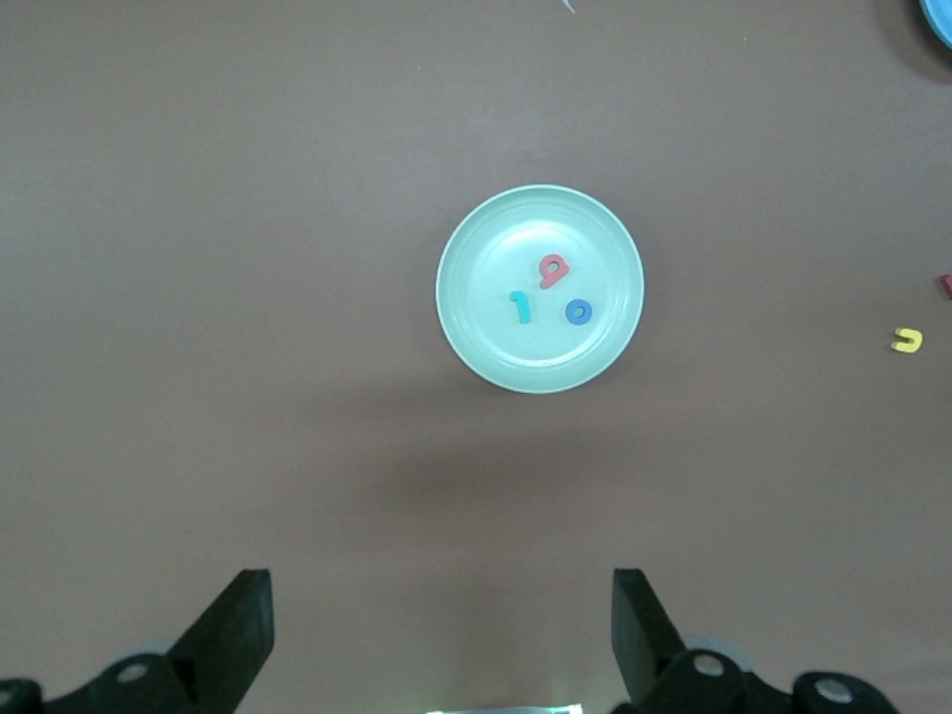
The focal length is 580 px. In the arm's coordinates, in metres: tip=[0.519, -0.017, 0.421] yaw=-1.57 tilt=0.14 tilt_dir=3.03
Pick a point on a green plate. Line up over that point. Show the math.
Green plate: at (476, 335)
Spot straight below the gripper: (476, 331)
Error right in the image ≈ 0.000 m
Error up in the image ≈ -0.004 m
Image right, in the arm's axes = (cos(yaw), sin(yaw)) = (cos(-1.57), sin(-1.57)) = (0.001, -1.000)
Image up, in the arm's axes = (-sin(yaw), cos(yaw)) = (1.000, 0.001)
Move = error right · image right + error up · image up = 0.000 · (0.001, -1.000) + (-0.004) · (1.000, 0.001) = (-0.004, 0.000) m
Target = tip + move = (0.519, -0.017) + (-0.004, 0.000) = (0.515, -0.017) m
Length of the move = √((-0.004)² + 0.000²) = 0.004 m
Lined up before moving (within 0.02 m)? 0.004 < 0.02, so yes
